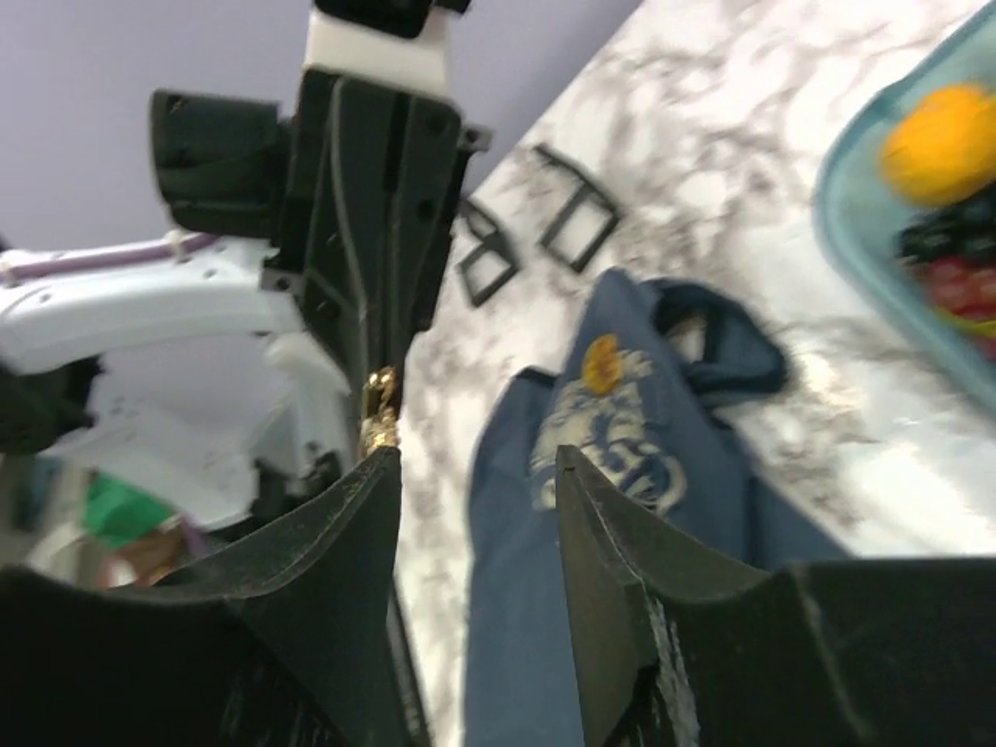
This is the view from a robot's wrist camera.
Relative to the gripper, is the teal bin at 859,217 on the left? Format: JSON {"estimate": false}
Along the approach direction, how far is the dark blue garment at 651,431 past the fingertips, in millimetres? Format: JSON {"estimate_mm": 141}
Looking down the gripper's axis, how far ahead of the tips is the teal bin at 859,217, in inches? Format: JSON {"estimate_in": 8.2}
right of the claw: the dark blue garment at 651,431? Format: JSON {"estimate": true}
